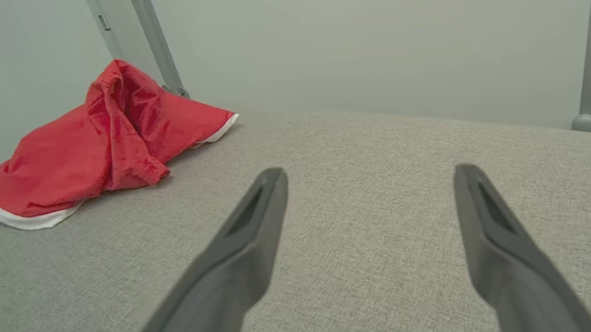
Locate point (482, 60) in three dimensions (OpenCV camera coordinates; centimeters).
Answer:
(30.3, -17.3, 64.2)

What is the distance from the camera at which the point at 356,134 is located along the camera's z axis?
1.431 feet

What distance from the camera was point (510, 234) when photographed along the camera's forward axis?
78 millimetres

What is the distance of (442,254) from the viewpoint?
26.2cm

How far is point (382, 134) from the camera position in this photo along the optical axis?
0.425m

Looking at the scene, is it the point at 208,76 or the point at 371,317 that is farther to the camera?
the point at 208,76

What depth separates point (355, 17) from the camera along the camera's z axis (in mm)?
733

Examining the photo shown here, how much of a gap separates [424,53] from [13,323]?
0.637 m

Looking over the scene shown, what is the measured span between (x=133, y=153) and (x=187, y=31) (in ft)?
2.168

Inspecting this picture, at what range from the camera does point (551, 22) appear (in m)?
0.555

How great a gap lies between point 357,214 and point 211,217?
126 mm

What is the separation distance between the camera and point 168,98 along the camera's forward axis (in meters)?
0.487

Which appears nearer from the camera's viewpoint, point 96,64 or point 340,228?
point 340,228

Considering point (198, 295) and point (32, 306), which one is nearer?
point (198, 295)

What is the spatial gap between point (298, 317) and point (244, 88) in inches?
31.50

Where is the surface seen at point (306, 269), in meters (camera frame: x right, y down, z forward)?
(0.008, 0.069, 0.284)

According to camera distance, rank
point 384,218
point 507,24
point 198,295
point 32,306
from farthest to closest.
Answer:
point 507,24 → point 32,306 → point 384,218 → point 198,295

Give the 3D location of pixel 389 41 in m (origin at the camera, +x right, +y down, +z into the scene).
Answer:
(0.166, -0.222, 0.721)

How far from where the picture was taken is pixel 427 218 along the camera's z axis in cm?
29.4

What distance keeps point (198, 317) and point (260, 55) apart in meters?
0.885

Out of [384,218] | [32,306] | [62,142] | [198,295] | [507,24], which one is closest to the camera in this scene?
[198,295]

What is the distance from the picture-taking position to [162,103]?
1.531ft

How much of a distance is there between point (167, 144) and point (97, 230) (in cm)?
10.7
